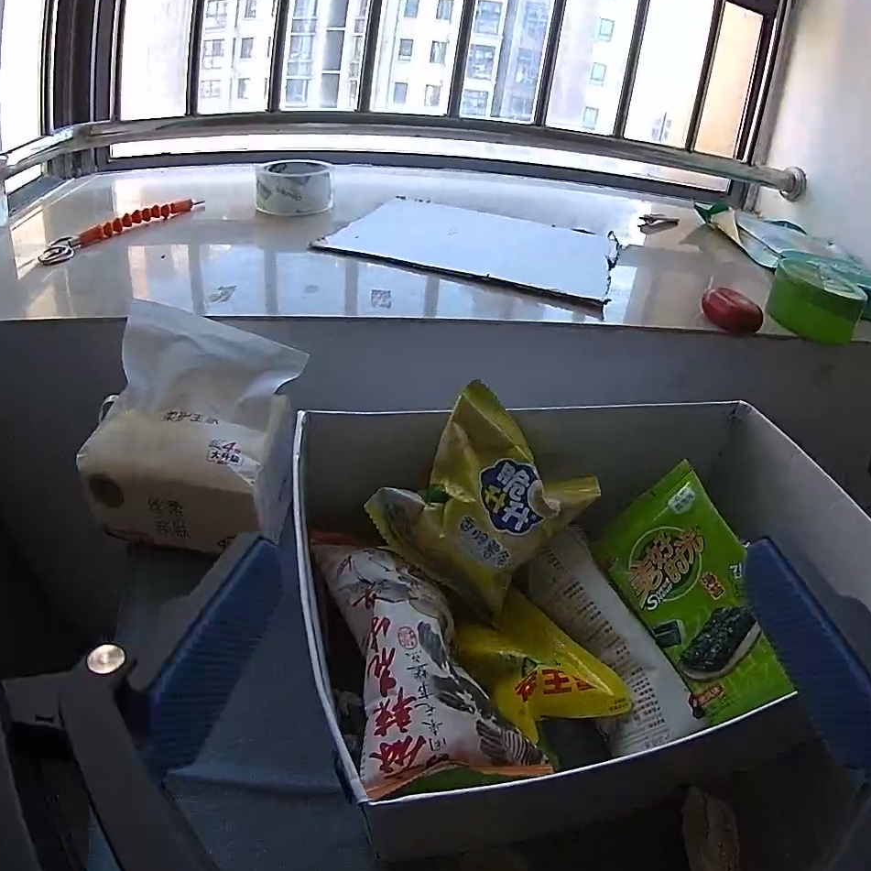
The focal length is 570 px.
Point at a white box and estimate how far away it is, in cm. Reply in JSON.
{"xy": [813, 479], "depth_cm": 31.1}
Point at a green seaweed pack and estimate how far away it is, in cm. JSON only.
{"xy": [698, 586], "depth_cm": 28.0}
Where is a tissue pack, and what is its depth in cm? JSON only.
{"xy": [190, 462], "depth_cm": 28.9}
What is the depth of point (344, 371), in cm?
40.4
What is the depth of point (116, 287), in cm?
37.9
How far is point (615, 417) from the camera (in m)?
0.339
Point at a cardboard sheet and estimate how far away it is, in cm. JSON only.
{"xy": [473, 246], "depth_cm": 54.2}
